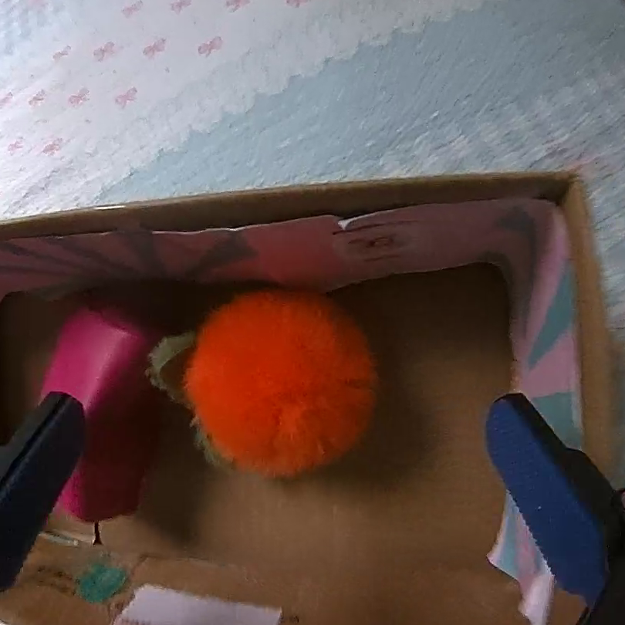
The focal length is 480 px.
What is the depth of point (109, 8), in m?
0.300
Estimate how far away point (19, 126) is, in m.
0.302
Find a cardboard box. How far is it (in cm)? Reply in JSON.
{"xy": [400, 622], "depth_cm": 13.8}
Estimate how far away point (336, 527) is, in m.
0.195
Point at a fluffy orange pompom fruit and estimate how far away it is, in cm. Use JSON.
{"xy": [280, 378], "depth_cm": 15.9}
